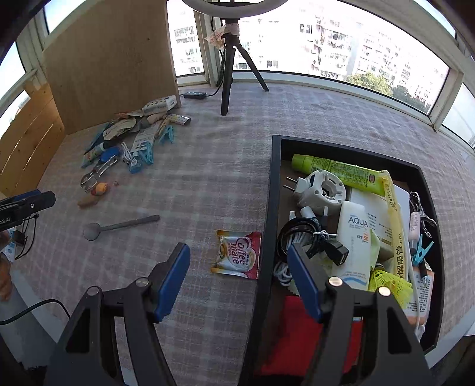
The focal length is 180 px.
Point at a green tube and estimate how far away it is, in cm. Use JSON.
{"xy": [335, 172], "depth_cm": 24.2}
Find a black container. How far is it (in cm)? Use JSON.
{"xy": [274, 191], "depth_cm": 22.0}
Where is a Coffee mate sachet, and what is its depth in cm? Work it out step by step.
Pixel: (237, 253)
Endpoints: (234, 275), (240, 232)
Size in pixels = √((240 - 234)² + (275 - 232)²) = 43 px
Real size ≈ 5.7 cm
Distance = focal length × real size / size in pixels = 180 × 5.7 / 43 = 23.9 cm
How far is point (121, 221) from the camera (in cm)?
26.6
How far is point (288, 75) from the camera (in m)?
0.448
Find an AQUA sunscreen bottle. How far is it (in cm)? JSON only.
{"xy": [355, 237], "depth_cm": 16.5}
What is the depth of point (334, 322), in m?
0.048
